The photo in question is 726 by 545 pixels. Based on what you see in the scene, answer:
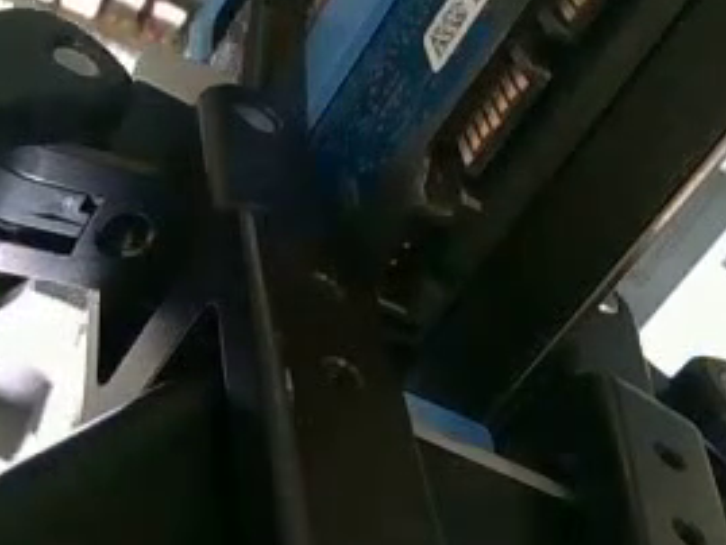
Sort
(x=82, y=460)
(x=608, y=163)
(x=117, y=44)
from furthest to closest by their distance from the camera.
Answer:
(x=117, y=44)
(x=608, y=163)
(x=82, y=460)

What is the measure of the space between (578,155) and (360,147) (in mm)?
28

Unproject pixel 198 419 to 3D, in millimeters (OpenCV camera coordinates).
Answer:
(-13, 11, 86)

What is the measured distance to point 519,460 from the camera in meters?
0.115

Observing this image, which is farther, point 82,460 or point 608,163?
point 608,163

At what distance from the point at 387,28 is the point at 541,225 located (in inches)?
1.32

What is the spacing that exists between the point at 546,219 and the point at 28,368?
537mm

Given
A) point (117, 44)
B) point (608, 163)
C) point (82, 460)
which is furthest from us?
point (117, 44)

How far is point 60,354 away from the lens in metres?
0.594

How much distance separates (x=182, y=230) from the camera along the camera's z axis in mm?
111

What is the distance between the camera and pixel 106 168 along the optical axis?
0.340ft

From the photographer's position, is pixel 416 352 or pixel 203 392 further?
pixel 416 352

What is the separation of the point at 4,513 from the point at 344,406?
0.026 meters

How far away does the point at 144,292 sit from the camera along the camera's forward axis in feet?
0.366

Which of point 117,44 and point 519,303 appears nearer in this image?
point 519,303

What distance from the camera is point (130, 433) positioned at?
3.22 inches

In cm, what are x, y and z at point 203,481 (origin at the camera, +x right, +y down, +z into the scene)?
(-1.2, 1.5, 8.1)

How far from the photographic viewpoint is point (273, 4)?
0.513ft

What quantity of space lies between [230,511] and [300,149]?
0.152ft

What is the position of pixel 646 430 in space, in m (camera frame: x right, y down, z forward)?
(0.026, 0.015, 0.103)

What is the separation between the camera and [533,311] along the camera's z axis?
4.36 inches

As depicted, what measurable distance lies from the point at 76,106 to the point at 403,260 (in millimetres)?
37

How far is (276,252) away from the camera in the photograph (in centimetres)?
9.5
